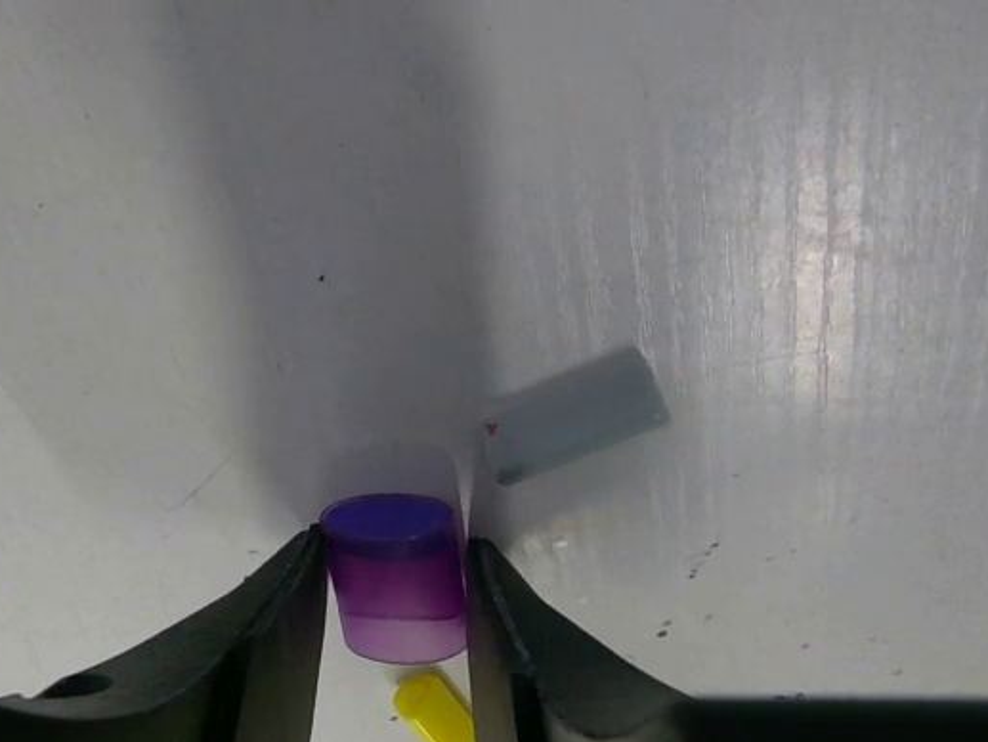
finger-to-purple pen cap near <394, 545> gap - 1.5 centimetres
